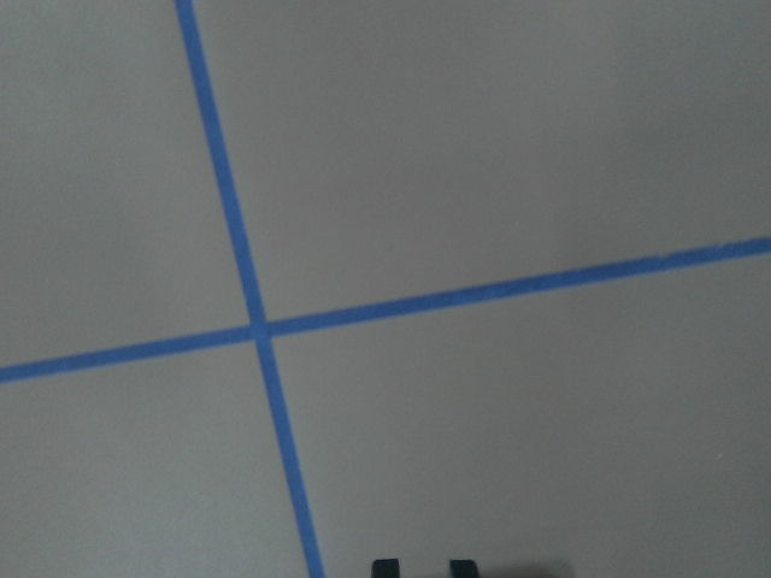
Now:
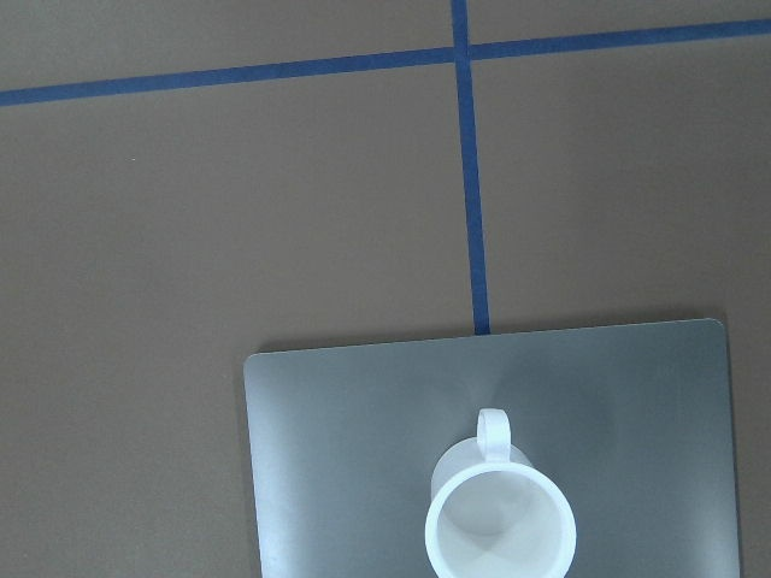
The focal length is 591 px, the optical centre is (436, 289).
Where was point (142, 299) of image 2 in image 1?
out of view
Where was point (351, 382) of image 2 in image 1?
out of view
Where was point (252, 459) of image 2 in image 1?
out of view
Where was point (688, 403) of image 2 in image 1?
out of view
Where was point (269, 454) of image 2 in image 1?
out of view
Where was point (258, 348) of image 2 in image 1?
out of view
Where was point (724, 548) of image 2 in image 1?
out of view
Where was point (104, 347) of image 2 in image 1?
out of view
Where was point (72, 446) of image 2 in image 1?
out of view
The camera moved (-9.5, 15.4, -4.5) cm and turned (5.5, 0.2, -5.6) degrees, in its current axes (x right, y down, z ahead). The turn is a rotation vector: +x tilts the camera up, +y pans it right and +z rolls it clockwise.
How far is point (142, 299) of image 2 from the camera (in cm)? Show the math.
Same point in image 1: out of view, so can't triangulate
Depth ≈ 37.7 cm
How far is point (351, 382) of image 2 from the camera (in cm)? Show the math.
Same point in image 1: out of view, so can't triangulate
Depth ≈ 36.4 cm
